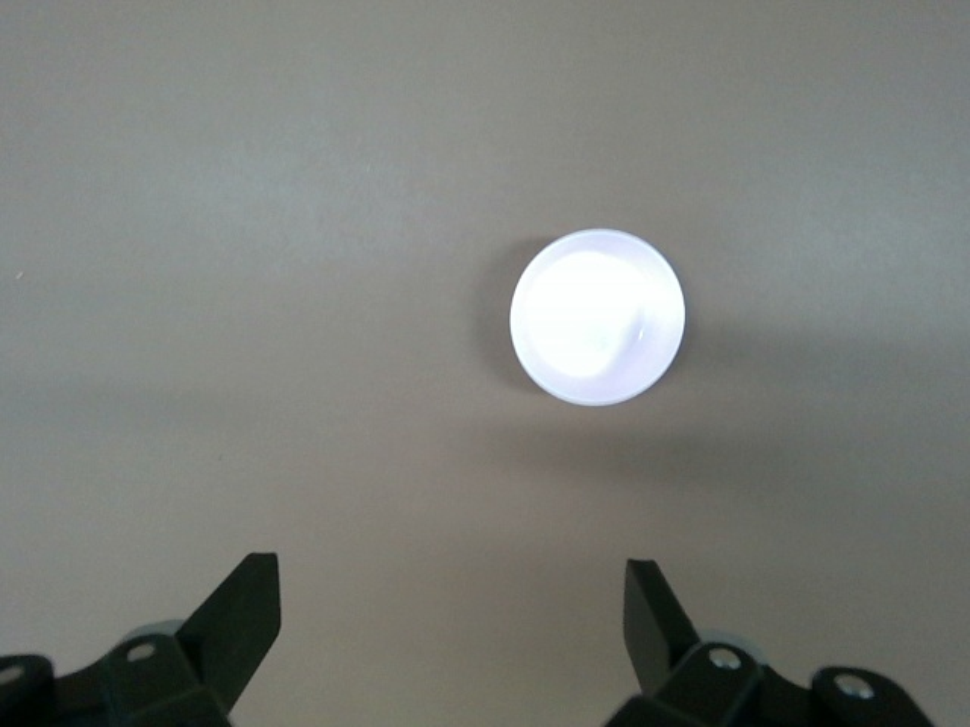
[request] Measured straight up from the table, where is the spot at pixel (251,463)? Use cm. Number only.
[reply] 0.0
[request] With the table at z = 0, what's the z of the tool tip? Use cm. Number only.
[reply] 29.8
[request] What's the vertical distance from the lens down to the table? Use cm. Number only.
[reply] 44.9
